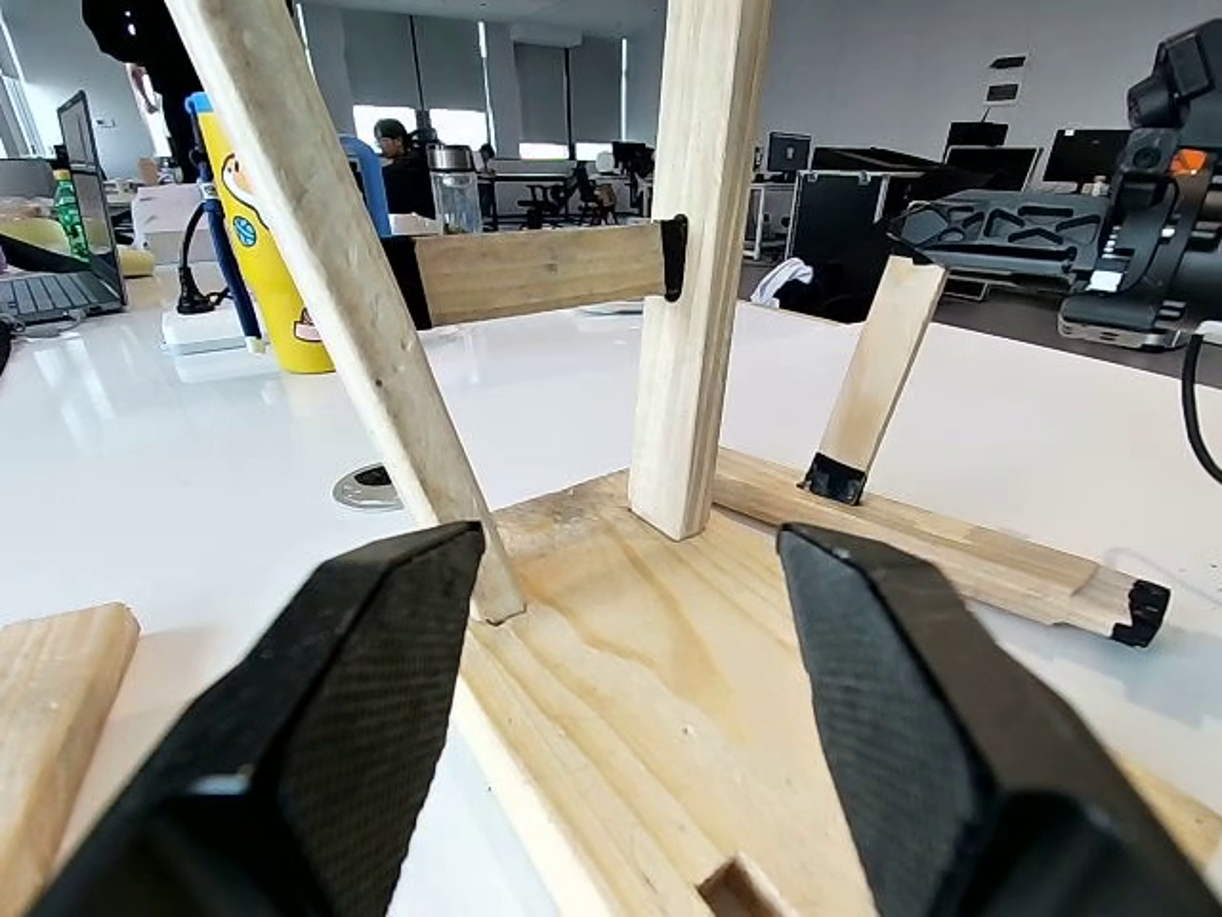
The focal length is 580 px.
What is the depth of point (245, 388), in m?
0.474
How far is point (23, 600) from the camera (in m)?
0.239
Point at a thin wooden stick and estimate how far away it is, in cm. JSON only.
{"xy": [243, 46], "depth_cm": 11.7}
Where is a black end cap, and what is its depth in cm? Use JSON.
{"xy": [1148, 597], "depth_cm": 21.6}
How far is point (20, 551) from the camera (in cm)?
27.2
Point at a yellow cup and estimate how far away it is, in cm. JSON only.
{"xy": [298, 348], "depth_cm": 50.7}
